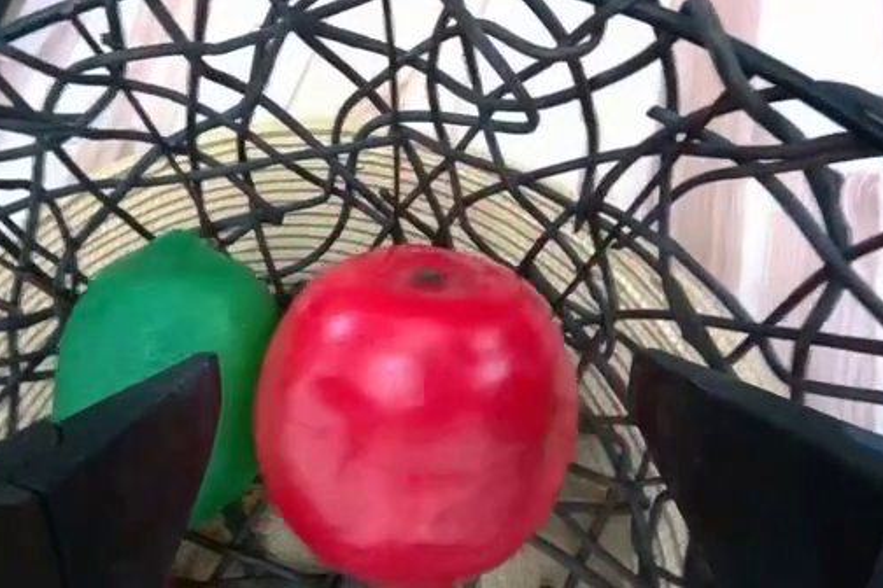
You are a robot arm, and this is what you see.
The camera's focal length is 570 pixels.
Prompt: For the red apple at x=417, y=417, give the up-or-down offset from the gripper's boresight in the wrist image. Roughly is fine. Spell it out.
Response: one centimetre down

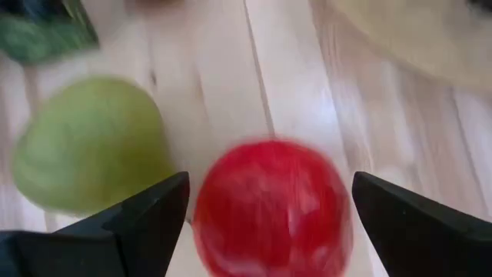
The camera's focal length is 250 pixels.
Prompt: For the red fruit at x=274, y=208, give the up-or-down offset from the gripper's boresight in the wrist image. Roughly is fine. Spell it out.
Response: one centimetre down

